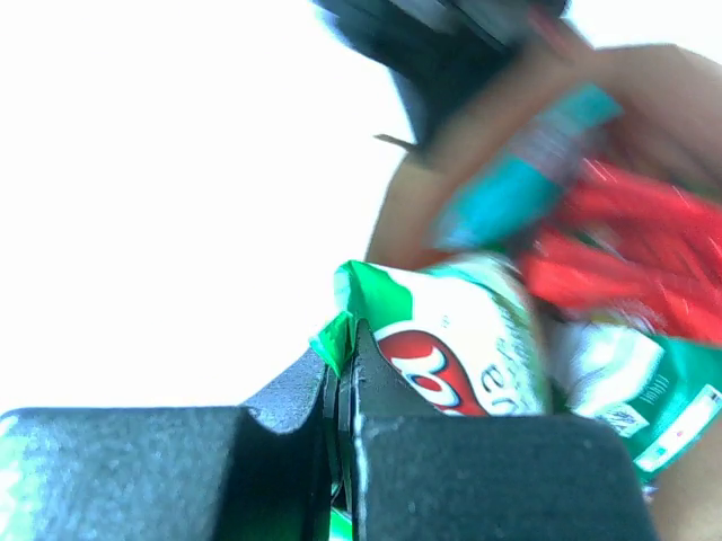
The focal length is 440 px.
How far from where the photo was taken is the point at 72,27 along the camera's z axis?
20.22 inches

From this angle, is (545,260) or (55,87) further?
(55,87)

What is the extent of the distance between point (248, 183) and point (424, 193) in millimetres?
357

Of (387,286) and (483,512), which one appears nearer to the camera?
(483,512)

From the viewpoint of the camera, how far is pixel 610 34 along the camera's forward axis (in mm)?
467

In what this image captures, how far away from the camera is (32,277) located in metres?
0.506

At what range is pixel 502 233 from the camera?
0.274 metres

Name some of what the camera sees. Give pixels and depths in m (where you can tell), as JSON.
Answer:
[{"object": "paper bag", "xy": [677, 96]}, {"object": "red packet", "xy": [632, 254], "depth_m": 0.276}, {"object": "chip bag", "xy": [451, 349], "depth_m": 0.167}, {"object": "teal packet", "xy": [513, 186], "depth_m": 0.261}]

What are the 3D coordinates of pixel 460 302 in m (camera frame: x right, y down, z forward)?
(0.039, 0.012, 0.184)

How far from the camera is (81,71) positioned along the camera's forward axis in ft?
1.717

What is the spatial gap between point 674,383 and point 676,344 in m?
0.021

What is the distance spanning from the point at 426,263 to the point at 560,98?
0.114 metres

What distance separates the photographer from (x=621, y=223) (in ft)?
0.909

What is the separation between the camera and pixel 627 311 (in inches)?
10.50

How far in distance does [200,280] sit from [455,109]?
0.423m

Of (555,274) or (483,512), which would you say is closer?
(483,512)

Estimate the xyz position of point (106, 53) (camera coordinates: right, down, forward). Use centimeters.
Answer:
(-32.6, -27.5, 54.0)

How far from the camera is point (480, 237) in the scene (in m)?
0.268
